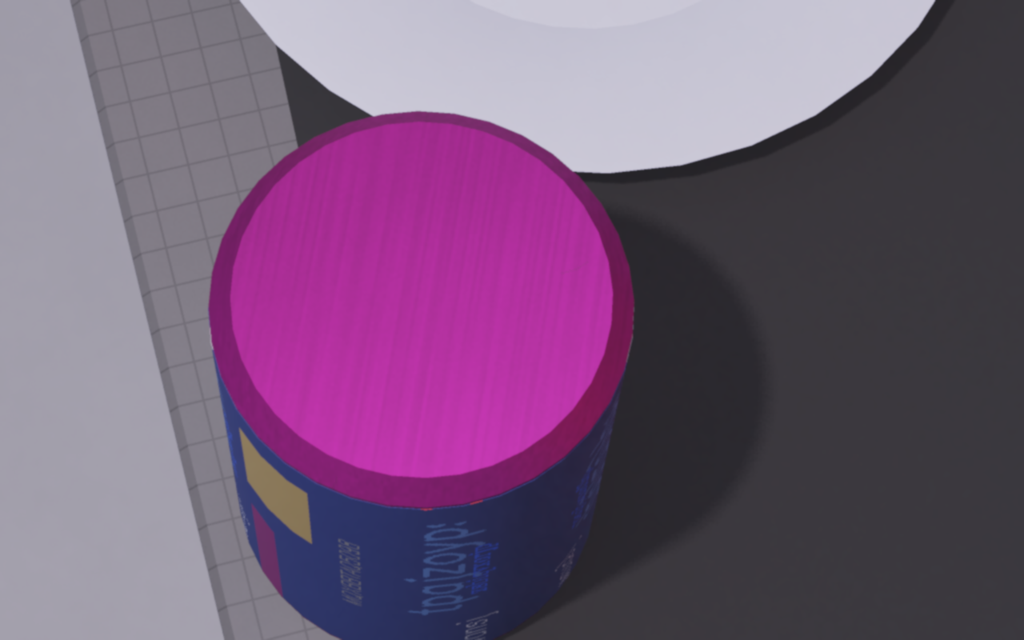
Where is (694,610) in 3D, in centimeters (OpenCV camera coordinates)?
(3.8, 6.0, 58.3)

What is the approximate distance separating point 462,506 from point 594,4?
0.596ft

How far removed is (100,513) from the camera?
1.277 m

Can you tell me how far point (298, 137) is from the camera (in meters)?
0.618

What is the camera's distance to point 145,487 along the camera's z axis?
1.283 meters

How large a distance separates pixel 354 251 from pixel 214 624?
2.600 ft

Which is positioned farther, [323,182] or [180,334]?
[180,334]

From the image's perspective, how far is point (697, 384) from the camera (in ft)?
1.970

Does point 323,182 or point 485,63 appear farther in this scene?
point 485,63

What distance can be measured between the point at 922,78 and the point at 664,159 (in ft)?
0.220

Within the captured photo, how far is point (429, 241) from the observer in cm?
49.1

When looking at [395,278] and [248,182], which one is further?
[248,182]

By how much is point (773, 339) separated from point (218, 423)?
0.392 ft

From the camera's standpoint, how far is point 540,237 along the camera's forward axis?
492 millimetres

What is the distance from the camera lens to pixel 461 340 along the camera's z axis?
48.4cm

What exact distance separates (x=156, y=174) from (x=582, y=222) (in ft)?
0.494

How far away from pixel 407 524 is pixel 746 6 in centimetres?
18.7

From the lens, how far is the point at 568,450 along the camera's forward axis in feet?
1.581

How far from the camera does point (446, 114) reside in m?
0.503

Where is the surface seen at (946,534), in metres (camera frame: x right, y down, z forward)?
(0.091, 0.045, 0.591)

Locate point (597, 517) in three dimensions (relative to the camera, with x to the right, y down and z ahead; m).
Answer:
(0.018, 0.041, 0.589)
